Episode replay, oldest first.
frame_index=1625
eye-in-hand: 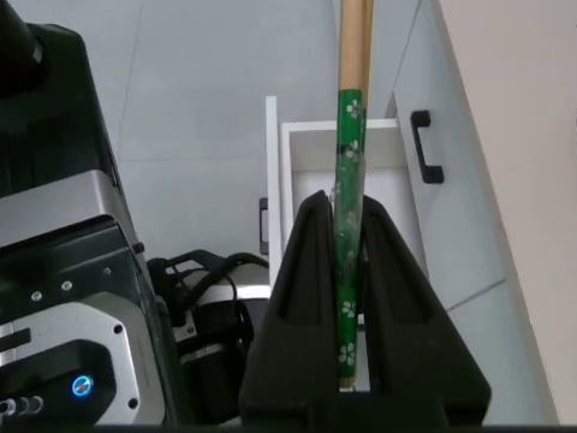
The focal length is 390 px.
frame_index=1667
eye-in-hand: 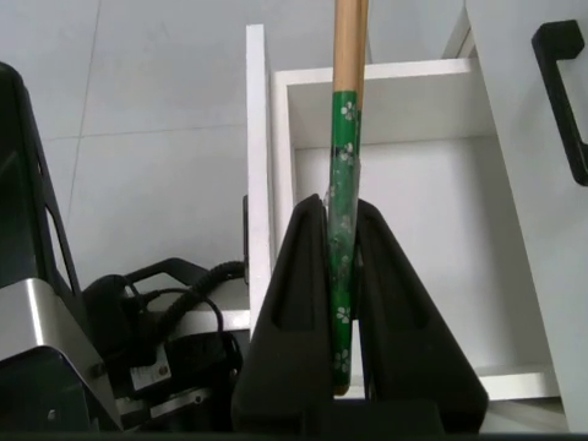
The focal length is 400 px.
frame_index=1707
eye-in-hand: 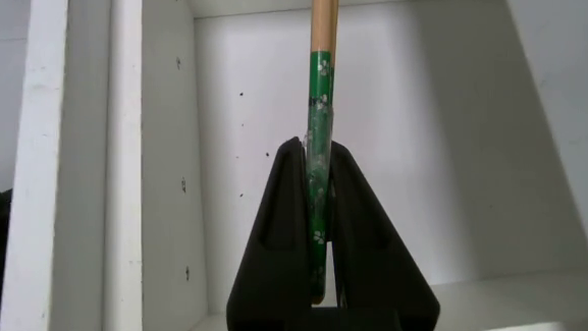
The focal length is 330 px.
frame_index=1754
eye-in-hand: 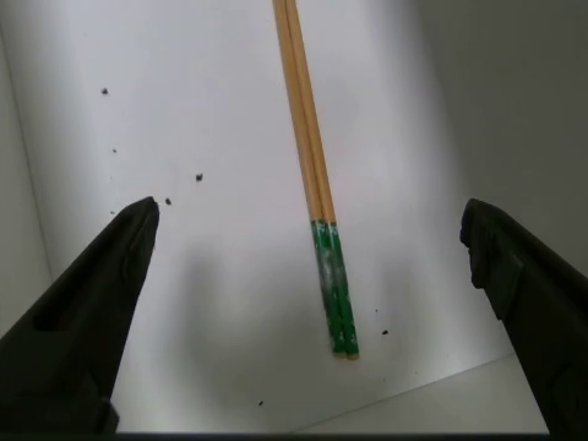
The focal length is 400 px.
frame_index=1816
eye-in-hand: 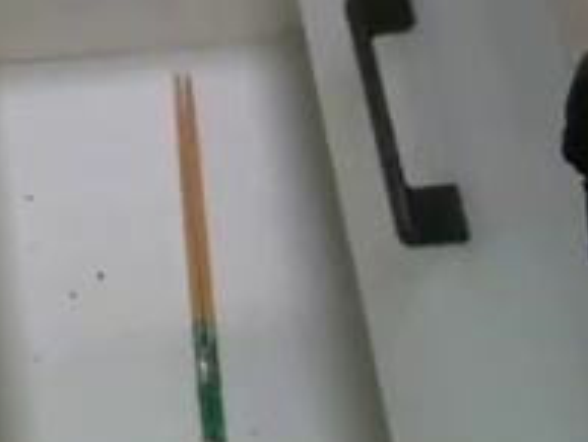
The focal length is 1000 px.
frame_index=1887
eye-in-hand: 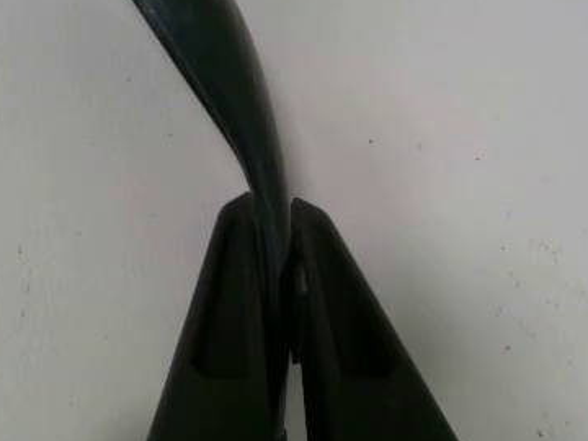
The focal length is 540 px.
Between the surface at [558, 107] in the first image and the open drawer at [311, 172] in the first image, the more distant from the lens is the open drawer at [311, 172] in the first image.
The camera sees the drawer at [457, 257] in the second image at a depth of 45.4 cm.
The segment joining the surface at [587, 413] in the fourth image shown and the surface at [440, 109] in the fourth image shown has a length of 18.3 cm.
